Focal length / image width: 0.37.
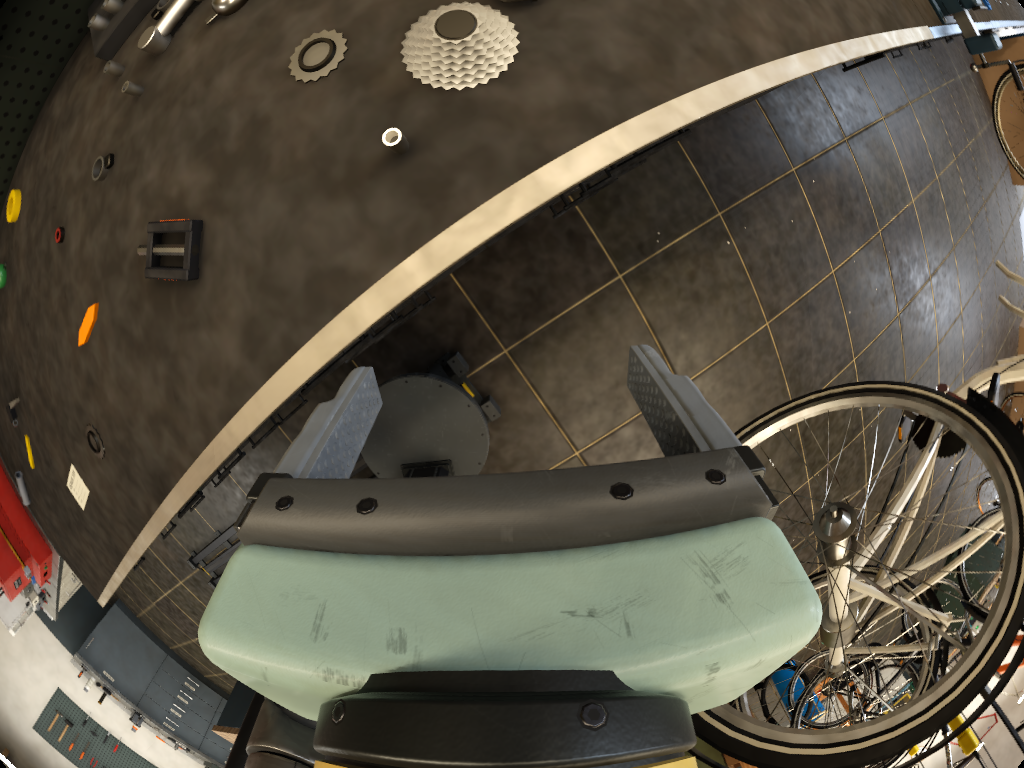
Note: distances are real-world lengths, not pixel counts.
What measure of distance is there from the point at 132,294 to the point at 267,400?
279 millimetres

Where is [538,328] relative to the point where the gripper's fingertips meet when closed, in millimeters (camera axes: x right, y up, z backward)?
(93, 183, -1109)

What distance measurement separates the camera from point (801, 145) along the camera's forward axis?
104.3 cm

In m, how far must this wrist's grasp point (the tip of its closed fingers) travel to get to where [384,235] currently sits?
0.248

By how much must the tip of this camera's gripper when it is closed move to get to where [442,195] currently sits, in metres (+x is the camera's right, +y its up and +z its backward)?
(-0.060, 0.172, -0.160)

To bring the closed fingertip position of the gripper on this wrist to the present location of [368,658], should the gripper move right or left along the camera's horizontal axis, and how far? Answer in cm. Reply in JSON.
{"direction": "left", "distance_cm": 1.6}

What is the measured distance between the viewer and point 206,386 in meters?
0.373

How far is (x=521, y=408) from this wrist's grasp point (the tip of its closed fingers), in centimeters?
120.2

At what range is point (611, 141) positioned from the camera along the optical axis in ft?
1.014

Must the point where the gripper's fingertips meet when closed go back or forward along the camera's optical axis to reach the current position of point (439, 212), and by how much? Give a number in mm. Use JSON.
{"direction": "forward", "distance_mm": 165}

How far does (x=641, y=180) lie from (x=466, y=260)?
0.671m

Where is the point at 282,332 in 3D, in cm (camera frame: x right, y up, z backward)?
(-24.7, 5.5, -35.8)

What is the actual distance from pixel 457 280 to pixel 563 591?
1235mm

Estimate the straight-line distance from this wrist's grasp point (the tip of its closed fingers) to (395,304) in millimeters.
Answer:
231

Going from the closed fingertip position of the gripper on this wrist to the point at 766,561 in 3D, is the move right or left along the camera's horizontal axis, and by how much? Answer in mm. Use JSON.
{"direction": "right", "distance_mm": 47}

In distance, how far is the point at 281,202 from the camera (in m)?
0.315

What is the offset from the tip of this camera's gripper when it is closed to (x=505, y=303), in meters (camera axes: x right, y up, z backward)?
(-0.017, 0.262, -1.080)

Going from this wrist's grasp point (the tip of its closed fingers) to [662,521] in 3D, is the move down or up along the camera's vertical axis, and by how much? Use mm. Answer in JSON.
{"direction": "down", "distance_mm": 28}

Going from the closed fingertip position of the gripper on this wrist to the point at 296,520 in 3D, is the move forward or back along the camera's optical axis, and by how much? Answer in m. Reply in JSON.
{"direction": "back", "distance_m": 0.097}

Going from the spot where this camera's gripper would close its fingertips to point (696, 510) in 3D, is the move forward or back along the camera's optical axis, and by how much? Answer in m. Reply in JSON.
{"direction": "back", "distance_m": 0.101}
